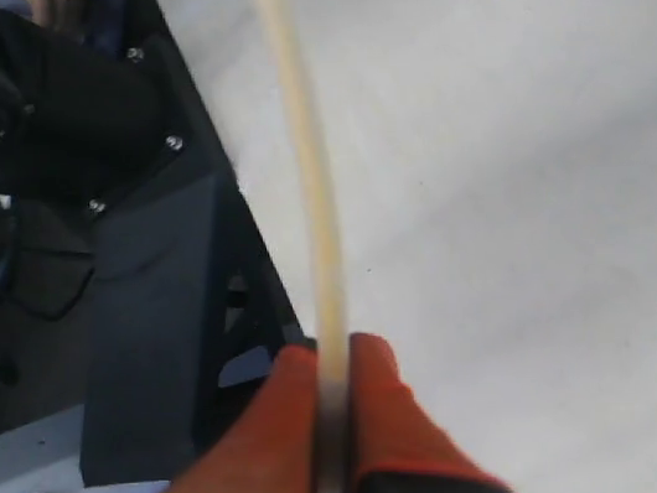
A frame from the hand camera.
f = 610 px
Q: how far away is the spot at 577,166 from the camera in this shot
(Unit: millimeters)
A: 280 mm.
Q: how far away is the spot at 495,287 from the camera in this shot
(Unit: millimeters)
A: 292 mm.
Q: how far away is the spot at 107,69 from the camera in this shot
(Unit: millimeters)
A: 345 mm.
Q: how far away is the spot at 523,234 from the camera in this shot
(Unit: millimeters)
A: 288 mm.
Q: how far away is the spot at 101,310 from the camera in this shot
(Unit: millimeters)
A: 415 mm.
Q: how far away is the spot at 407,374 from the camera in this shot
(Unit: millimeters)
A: 308 mm.
